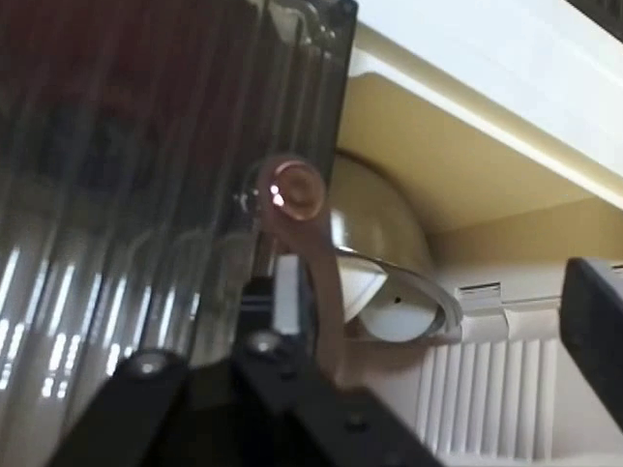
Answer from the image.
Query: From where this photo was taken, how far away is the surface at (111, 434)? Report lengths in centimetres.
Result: I'd estimate 9.9 centimetres.
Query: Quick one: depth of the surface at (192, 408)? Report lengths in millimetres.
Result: Estimated at 114 millimetres.
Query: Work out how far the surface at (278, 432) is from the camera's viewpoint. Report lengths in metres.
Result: I'd estimate 0.102 metres.
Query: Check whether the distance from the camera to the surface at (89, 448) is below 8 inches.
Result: yep
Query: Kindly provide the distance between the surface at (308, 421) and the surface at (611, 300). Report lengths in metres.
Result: 0.086 metres or so.
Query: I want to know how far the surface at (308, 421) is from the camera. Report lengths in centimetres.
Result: About 9.6 centimetres from the camera.
